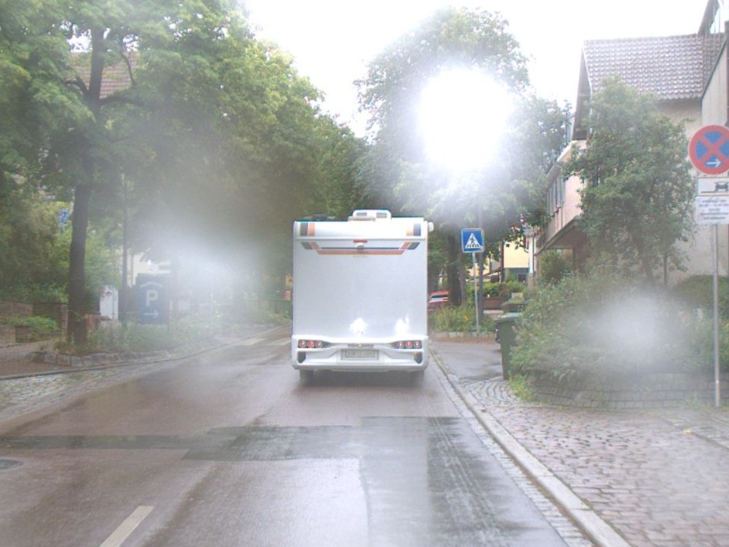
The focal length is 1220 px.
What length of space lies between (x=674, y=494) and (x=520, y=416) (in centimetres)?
568

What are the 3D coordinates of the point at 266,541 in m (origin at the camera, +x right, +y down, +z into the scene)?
(-0.59, 1.55, 7.40)

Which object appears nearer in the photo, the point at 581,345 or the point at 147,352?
the point at 581,345

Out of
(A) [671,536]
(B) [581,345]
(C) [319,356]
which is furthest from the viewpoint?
(C) [319,356]

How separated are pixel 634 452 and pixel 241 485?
384cm

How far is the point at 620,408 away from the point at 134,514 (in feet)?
26.0

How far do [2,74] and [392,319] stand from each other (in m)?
7.99

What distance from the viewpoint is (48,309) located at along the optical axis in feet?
122

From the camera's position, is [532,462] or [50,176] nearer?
[532,462]

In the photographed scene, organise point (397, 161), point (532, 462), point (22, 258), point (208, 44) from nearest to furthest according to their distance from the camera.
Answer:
1. point (532, 462)
2. point (208, 44)
3. point (22, 258)
4. point (397, 161)

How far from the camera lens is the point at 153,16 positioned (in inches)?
965

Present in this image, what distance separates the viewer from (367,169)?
46166 mm

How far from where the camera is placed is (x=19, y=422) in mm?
14533

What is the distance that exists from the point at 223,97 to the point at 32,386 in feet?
25.5

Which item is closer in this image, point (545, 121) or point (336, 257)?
point (336, 257)

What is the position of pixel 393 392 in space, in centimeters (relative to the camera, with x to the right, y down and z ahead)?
(46, 177, 1912)

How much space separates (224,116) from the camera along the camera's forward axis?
2883 centimetres

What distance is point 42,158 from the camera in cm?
2719

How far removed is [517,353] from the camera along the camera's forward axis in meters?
18.6

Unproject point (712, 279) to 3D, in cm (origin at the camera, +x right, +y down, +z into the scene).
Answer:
(1199, 19, 4194)

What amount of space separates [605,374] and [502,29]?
31.4 m

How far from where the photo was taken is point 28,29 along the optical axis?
863 inches

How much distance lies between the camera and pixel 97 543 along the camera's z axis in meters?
7.51
